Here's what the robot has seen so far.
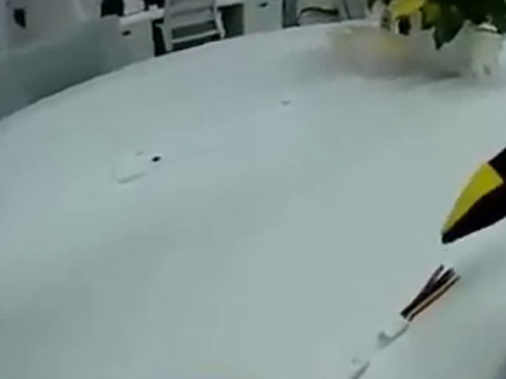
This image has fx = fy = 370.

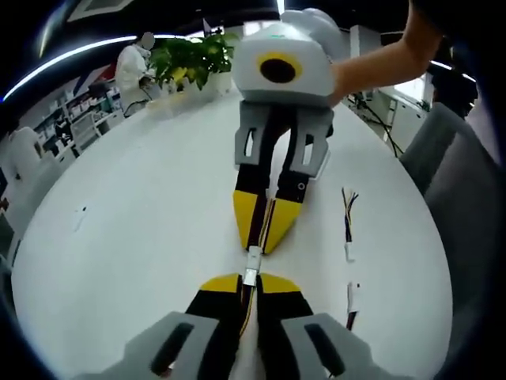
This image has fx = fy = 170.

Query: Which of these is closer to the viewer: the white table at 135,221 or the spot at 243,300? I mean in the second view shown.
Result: The spot at 243,300
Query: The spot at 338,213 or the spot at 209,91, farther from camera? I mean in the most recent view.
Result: The spot at 209,91
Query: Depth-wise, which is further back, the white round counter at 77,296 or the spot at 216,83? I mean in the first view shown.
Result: The spot at 216,83
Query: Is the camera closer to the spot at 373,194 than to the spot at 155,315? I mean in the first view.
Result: No
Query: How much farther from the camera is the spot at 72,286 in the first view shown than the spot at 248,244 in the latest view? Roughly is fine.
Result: 5 inches
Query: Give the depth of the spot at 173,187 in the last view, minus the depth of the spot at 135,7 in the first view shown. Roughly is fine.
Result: -155 inches
